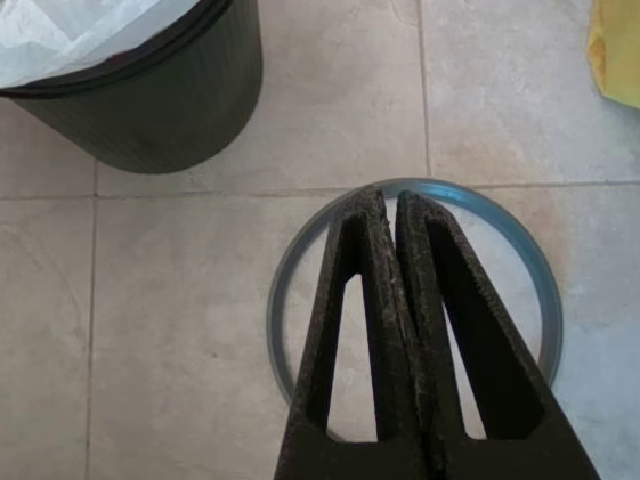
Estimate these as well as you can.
measured depth of the bin seen at <173, 90>	464 millimetres
camera-to-pixel <561, 263> distance	646 millimetres
depth reading for pixel <143, 312>	652 millimetres
camera range to pixel <10, 220>	670 millimetres
